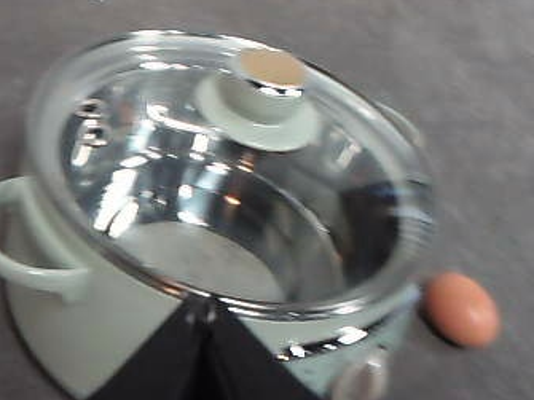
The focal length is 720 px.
The egg at pixel (x=463, y=311) sits 42.3 cm from the gripper's fingertips.
In the pointing direction, the distance still to close between the jaws and the lid at pixel (x=230, y=174) is 37.6 cm.
Measured against the claw, the lid at pixel (x=230, y=174) lies right.
